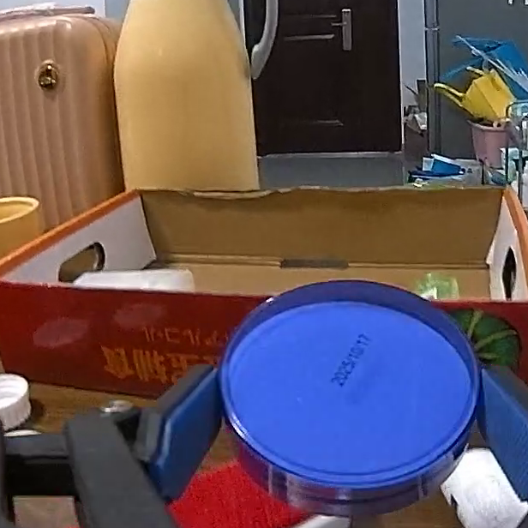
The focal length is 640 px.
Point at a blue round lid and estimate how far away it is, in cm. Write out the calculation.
Pixel: (351, 386)
Opposite edges: (222, 358), (475, 411)
Apparent span = √((475 − 222)² + (411 − 358)²) = 258 px
Real span ≈ 5.7 cm
Depth = focal length × real span / apparent span = 640 × 5.7 / 258 = 14.1 cm
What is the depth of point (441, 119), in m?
3.11
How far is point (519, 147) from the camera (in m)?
2.20
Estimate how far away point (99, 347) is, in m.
0.34
